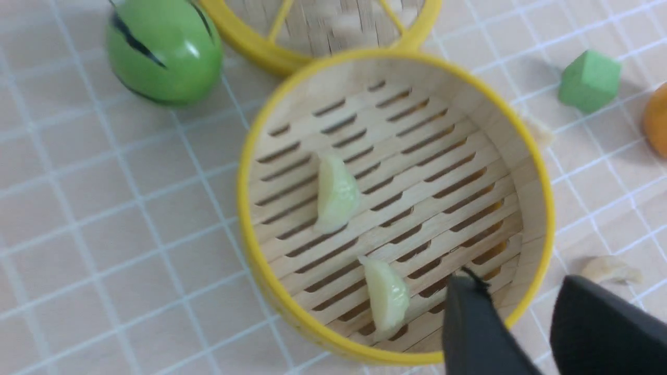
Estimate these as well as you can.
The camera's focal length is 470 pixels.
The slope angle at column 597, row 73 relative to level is 2 deg.
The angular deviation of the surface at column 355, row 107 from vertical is 86 deg.
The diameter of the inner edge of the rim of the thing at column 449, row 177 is 20.2 centimetres.
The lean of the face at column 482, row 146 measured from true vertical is 39 deg.
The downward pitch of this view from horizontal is 72 deg.
